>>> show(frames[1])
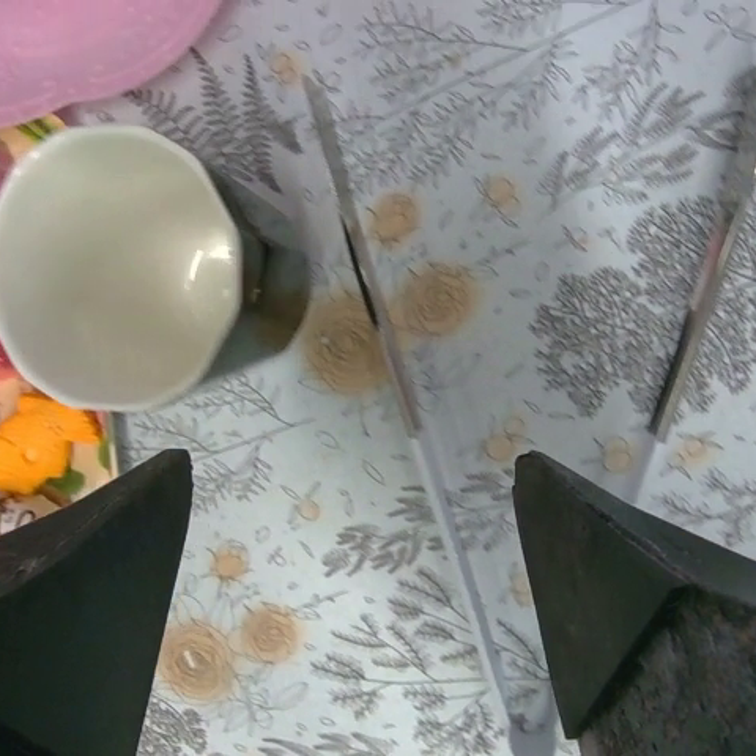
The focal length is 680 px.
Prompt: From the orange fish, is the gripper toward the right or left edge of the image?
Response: right

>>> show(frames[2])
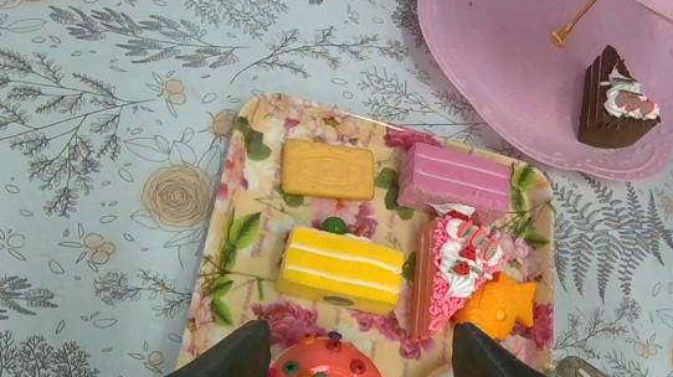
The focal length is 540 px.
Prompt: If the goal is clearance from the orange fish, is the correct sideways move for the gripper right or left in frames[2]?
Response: left

